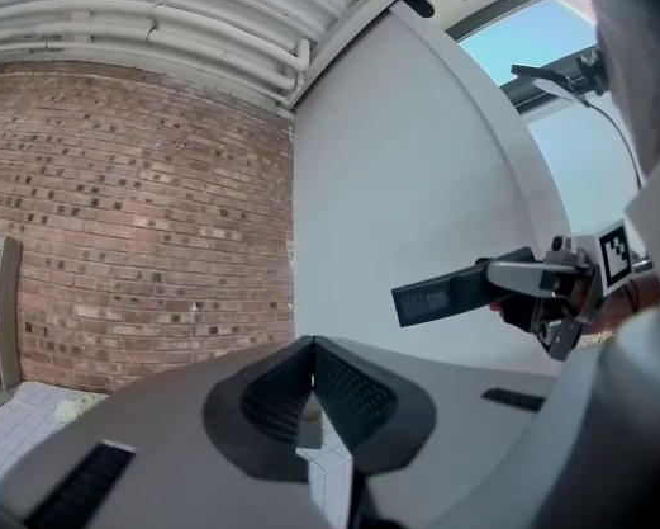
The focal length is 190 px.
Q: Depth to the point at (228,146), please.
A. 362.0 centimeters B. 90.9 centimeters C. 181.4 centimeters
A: B
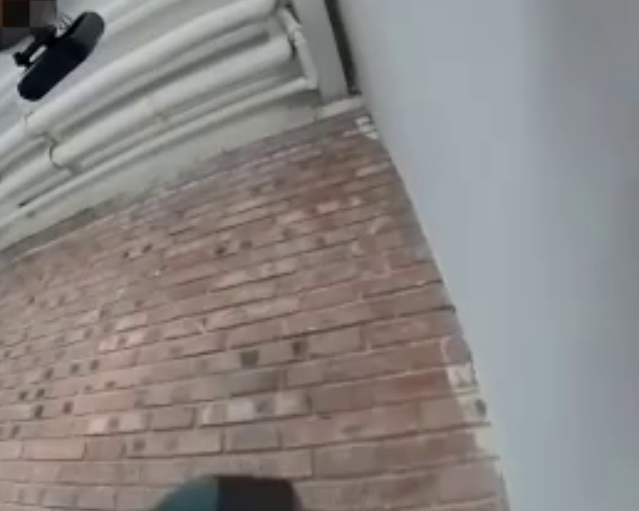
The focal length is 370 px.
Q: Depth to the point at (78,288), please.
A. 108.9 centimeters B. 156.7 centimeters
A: A
